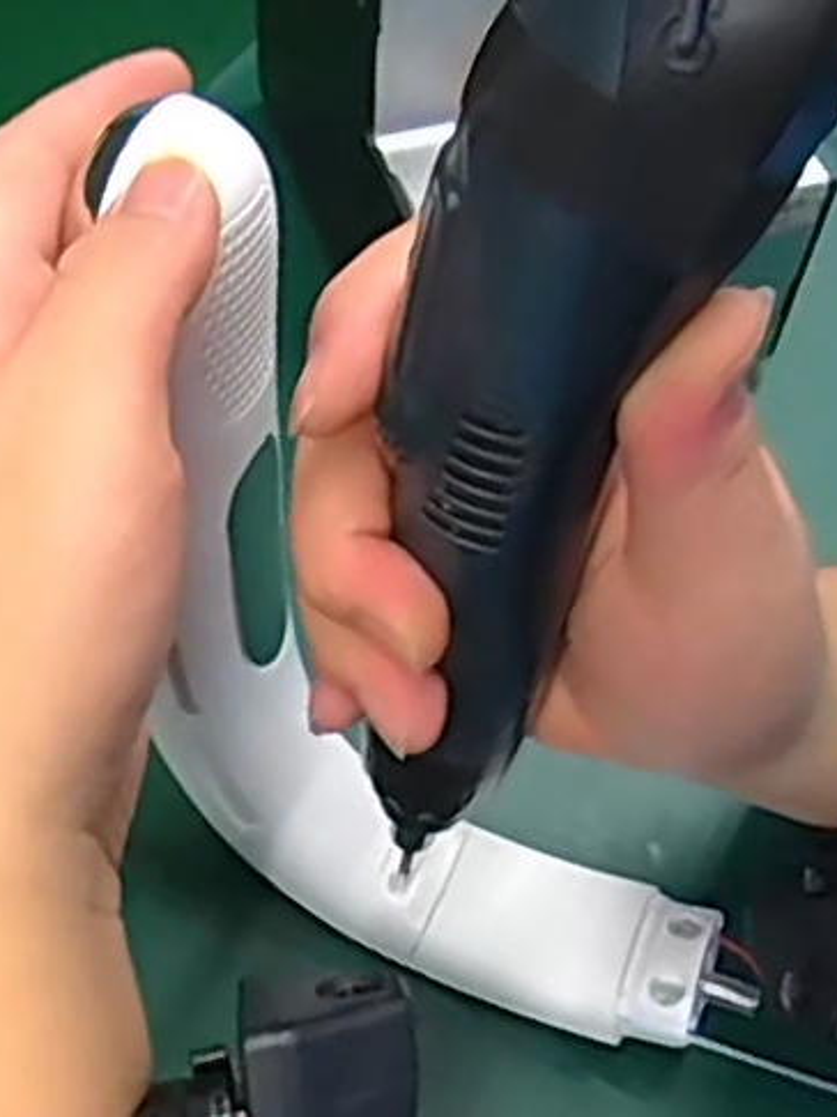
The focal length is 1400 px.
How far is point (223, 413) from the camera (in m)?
0.262
